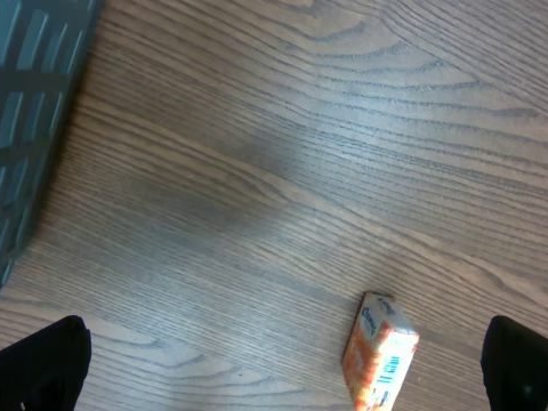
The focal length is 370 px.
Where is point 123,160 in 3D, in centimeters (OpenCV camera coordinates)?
(-10.7, -3.2, 26.6)

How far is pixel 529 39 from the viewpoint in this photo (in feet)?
0.84

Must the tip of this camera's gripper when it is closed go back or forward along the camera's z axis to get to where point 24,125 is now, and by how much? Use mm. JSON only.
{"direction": "forward", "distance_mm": 88}

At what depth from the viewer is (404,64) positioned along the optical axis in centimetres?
25.8

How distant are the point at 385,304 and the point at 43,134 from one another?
25.8cm

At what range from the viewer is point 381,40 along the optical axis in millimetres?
253

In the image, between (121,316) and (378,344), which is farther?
(121,316)

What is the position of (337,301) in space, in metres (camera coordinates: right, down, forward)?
(0.052, 0.079, 0.301)

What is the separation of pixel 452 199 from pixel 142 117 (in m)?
0.24

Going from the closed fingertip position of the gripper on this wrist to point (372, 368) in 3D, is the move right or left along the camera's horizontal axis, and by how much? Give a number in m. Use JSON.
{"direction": "right", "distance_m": 0.069}

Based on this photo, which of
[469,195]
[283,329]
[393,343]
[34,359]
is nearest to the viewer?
[34,359]

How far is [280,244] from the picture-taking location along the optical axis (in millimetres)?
286

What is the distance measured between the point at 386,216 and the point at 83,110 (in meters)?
0.23

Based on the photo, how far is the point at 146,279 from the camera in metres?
0.29

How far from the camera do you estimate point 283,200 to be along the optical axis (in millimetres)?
278

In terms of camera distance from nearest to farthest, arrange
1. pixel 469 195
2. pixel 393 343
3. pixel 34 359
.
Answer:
pixel 34 359
pixel 393 343
pixel 469 195

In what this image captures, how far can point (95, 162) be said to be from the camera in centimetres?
26.5

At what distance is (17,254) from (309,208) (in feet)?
0.68

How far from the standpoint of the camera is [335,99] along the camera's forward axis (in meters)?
0.26

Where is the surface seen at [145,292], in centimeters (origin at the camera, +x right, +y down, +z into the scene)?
(-10.1, 6.9, 29.2)

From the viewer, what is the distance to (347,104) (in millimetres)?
263

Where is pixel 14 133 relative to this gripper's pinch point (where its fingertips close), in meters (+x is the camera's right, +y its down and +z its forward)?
(-0.123, -0.068, 0.080)

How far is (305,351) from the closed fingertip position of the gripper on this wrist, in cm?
23.5

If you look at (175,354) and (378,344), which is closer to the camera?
(378,344)

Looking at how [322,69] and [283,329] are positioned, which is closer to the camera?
[322,69]

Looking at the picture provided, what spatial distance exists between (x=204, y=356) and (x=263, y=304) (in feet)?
0.22

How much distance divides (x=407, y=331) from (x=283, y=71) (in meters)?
0.20
